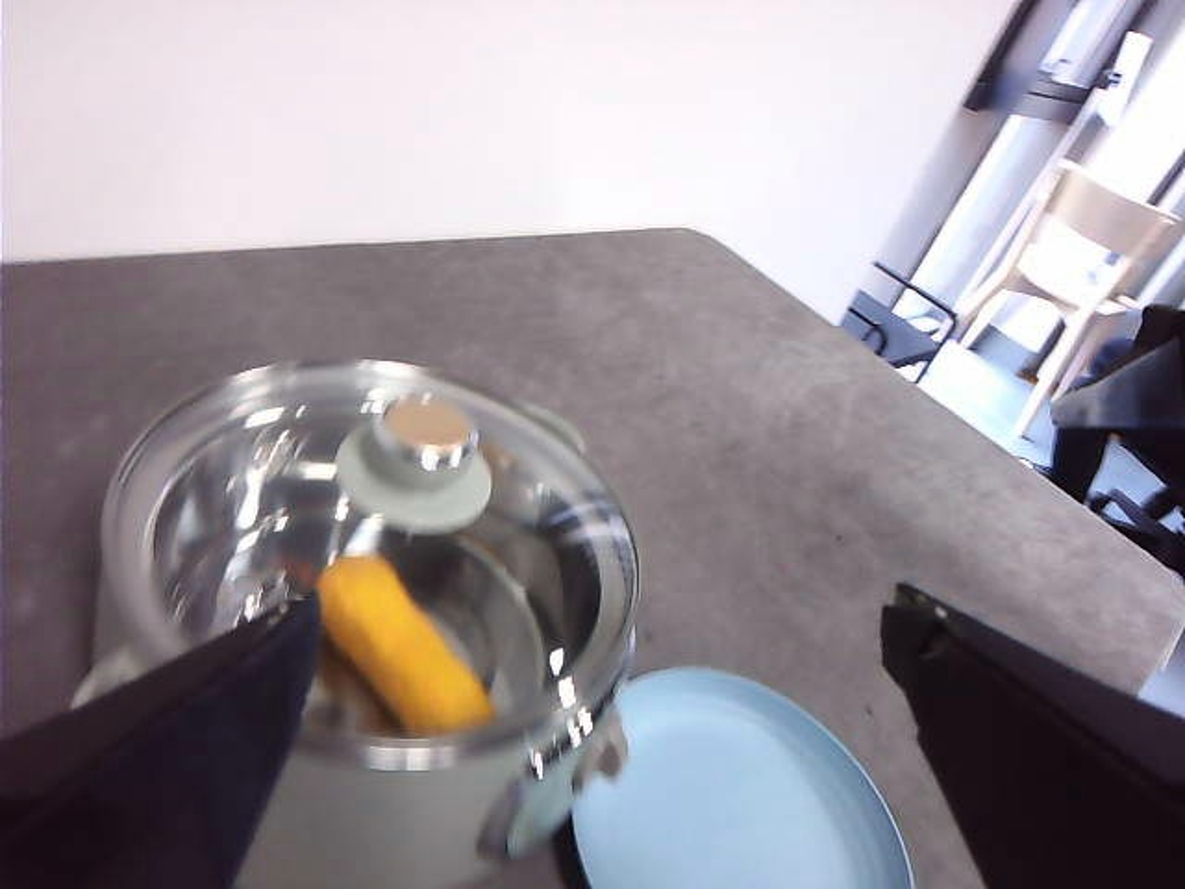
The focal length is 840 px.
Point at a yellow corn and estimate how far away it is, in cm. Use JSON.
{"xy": [373, 619], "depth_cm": 42.2}
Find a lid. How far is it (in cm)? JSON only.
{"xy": [289, 467], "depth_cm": 43.9}
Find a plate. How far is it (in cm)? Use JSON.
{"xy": [734, 791], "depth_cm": 49.5}
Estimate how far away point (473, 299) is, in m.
0.870
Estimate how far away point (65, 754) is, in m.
0.083
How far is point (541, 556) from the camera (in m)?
0.480
